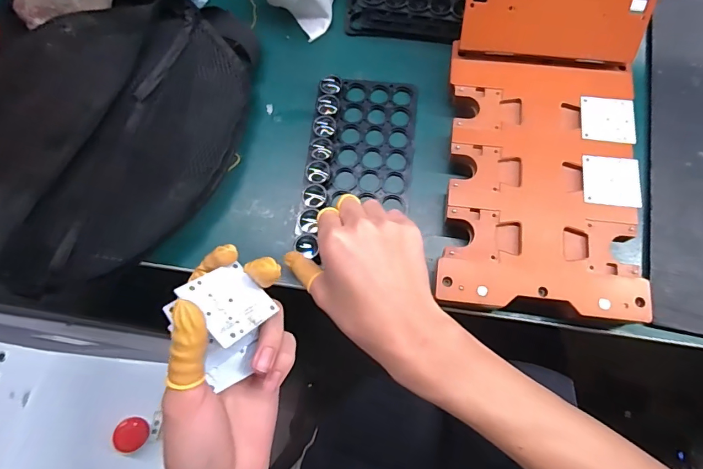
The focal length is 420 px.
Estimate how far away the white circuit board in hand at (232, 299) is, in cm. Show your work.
Opposite edges: (203, 273), (251, 333)
Actual size ≈ 4.5 cm
Size in the image = √((251 − 203)² + (333 − 273)²) = 77 px
Depth = focal length × actual size / size in the image = 420 × 4.5 / 77 = 24.5 cm
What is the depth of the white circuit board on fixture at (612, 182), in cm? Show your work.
Opposite edges: (582, 181), (640, 181)
Actual size ≈ 5.0 cm
Size in the image = 640 − 582 = 58 px
Depth = focal length × actual size / size in the image = 420 × 5.0 / 58 = 36.2 cm
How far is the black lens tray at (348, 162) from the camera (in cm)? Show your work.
Opposite edges: (342, 79), (314, 258)
Actual size ≈ 17.2 cm
Size in the image = √((342 − 314)² + (258 − 79)²) = 181 px
Depth = focal length × actual size / size in the image = 420 × 17.2 / 181 = 39.9 cm
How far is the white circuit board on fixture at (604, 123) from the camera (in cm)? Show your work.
Opposite edges: (580, 121), (635, 121)
Actual size ≈ 5.0 cm
Size in the image = 635 − 580 = 55 px
Depth = focal length × actual size / size in the image = 420 × 5.0 / 55 = 38.2 cm
